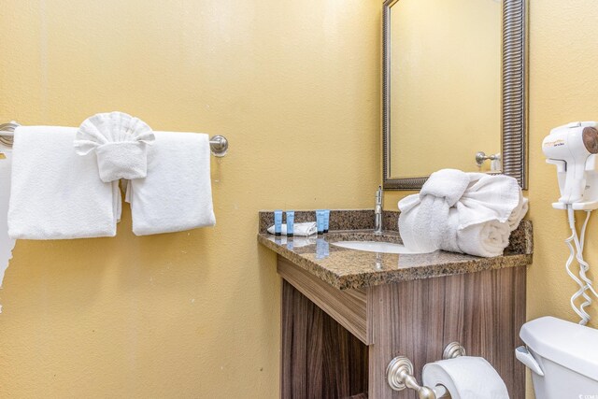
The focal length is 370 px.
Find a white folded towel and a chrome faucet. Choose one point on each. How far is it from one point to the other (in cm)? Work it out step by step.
White folded towel: pixel (464, 215), depth: about 81.6 cm
Chrome faucet: pixel (377, 212), depth: about 128.5 cm
Offset in the image plane: about 9.2 cm
Depth offset = 128.5 - 81.6 = 46.9 cm
Distance = sqrt(offset in the image plane^2 + depth offset^2) = sqrt(9.2^2 + 46.9^2) = 47.8 cm
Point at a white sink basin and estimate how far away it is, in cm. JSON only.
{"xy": [375, 247], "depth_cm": 116.0}
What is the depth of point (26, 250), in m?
1.009
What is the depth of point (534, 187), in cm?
86.9
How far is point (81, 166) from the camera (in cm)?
95.0
